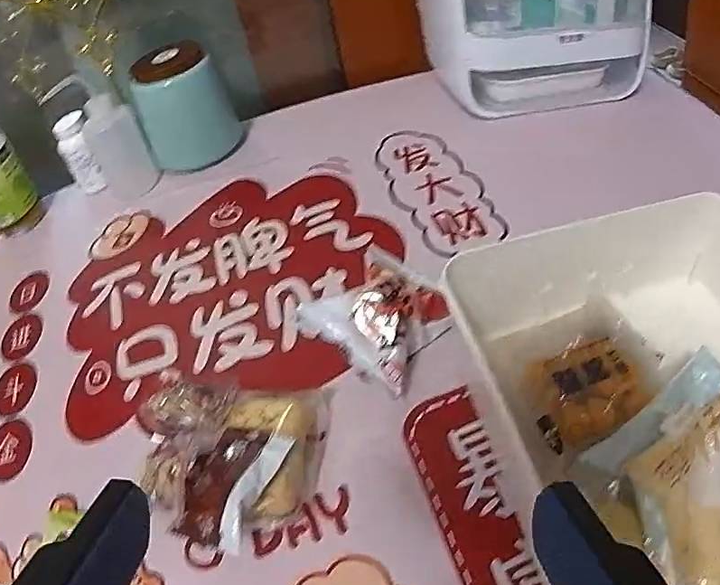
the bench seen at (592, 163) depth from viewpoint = 0.538 m
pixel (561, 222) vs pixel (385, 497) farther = Pixel (561, 222)
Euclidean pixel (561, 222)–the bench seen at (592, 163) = 0.109 m
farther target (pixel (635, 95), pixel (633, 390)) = Pixel (635, 95)
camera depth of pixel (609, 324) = 0.338 m
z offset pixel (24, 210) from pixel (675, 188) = 0.106 m
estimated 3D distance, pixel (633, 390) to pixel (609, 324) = 0.053 m
